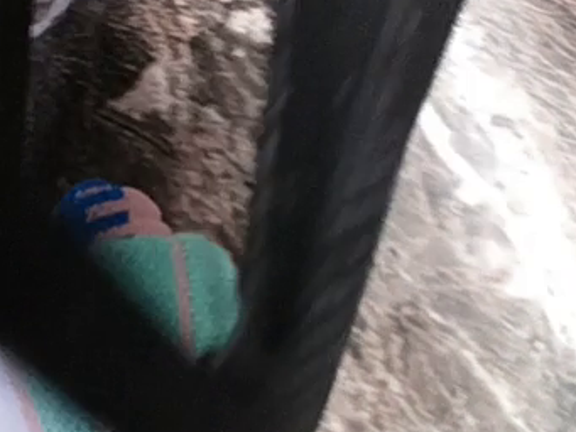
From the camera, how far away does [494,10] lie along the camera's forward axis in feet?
0.396

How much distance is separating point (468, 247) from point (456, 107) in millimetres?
29

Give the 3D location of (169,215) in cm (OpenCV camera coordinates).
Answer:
(-2.6, 0.0, 12.4)

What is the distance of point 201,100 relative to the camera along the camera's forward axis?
0.127 meters

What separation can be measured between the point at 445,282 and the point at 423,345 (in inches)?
0.52

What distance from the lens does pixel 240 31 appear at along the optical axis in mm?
128

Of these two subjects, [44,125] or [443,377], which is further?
[44,125]

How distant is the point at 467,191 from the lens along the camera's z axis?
11.5cm

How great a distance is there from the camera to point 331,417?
11.2cm

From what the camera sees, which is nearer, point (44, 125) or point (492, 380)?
point (492, 380)

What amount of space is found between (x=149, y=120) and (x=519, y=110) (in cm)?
8.2

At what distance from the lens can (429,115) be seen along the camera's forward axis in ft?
0.390

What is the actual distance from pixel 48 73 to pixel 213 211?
0.189 ft

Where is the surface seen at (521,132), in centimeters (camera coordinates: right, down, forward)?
(5.0, -1.8, 11.6)

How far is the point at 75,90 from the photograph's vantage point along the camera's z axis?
132 mm

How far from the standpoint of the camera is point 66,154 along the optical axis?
0.130m

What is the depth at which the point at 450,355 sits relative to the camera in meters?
0.111

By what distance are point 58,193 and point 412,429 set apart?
0.095m

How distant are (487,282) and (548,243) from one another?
15 millimetres

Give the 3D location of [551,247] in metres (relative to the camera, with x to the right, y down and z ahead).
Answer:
(0.054, 0.006, 0.111)
